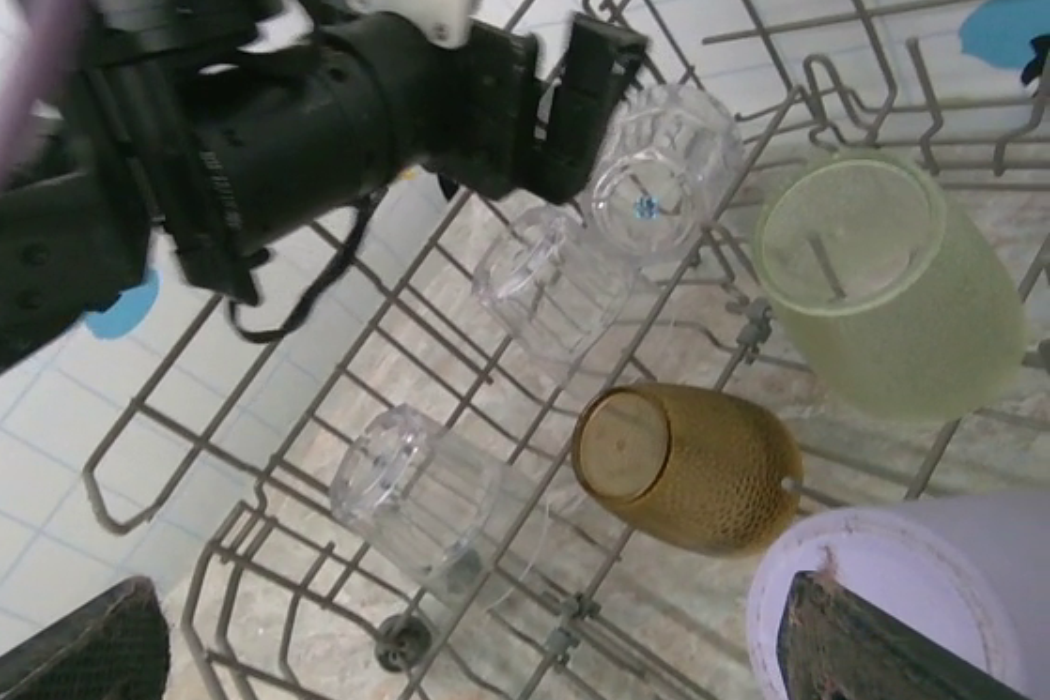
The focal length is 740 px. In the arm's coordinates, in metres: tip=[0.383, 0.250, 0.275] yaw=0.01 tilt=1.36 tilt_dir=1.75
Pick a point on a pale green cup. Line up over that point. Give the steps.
Pale green cup: at (889, 289)
Where the gripper would land: below the image
Offset right in the image: about 0.071 m
Offset up in the image: about 0.130 m
Image right, in the arm's axes = (cos(yaw), sin(yaw)) = (cos(0.01), sin(0.01)) = (1.000, 0.010)
Image up, in the arm's axes = (-sin(yaw), cos(yaw)) = (-0.010, 1.000)
Move = offset right * image right + offset up * image up = 0.071 * (1.000, 0.010) + 0.130 * (-0.010, 1.000) = (0.070, 0.131) m
Goal = tip + move = (0.383, 0.250) + (0.070, 0.131) = (0.453, 0.381) m
Length of the move = sqrt(0.070^2 + 0.131^2) = 0.149 m
Lined up before moving (within 0.02 m)? 0.149 >= 0.02, so no
